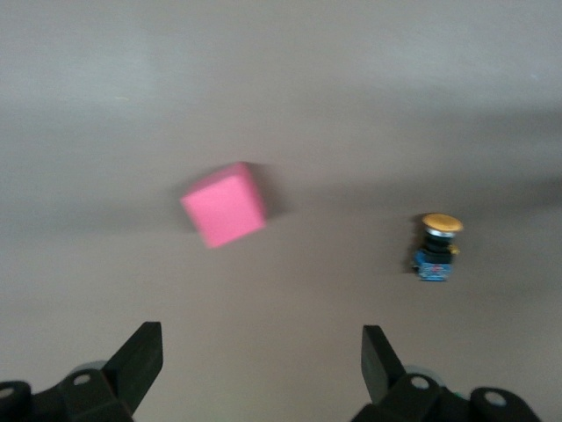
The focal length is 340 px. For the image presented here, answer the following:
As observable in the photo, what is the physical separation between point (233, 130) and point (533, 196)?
36.1 cm

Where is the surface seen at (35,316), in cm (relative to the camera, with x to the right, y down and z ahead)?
(-32.1, 13.2, 43.6)

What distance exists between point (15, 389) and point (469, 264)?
0.461m

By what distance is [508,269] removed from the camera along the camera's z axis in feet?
1.436

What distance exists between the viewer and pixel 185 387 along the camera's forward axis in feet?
1.602

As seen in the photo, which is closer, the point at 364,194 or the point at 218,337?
the point at 364,194

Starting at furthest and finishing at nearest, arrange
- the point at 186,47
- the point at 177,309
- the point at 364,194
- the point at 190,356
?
the point at 190,356 > the point at 177,309 > the point at 364,194 > the point at 186,47

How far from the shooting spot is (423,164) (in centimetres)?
38.4

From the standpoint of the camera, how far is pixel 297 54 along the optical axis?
0.339 metres

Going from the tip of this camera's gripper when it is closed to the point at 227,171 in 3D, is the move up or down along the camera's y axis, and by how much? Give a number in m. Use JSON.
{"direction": "up", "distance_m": 0.106}

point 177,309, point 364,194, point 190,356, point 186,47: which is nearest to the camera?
point 186,47

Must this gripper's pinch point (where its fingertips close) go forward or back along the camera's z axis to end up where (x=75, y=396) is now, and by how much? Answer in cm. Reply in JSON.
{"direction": "back", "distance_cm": 6.9}

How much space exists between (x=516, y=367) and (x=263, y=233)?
1.410ft

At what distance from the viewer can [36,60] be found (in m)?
0.332

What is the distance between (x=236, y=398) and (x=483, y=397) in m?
0.476

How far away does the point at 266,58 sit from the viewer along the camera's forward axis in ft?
1.113

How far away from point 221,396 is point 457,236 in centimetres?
39.7

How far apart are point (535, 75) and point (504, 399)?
1.261ft

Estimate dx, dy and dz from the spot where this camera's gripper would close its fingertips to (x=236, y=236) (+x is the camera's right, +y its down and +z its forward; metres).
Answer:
(-0.037, -0.041, 0.179)

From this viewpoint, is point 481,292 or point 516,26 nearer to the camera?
point 516,26

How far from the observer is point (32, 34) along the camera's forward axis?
0.324 meters

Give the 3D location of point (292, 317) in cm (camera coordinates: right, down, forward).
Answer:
(1.2, 13.7, 45.1)

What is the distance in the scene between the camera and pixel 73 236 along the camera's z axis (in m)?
0.399

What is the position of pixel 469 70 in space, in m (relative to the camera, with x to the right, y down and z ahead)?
(0.193, -0.149, 0.350)

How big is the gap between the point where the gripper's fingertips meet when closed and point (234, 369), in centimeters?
35.7

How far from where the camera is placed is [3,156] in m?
0.363

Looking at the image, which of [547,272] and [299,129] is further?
[547,272]
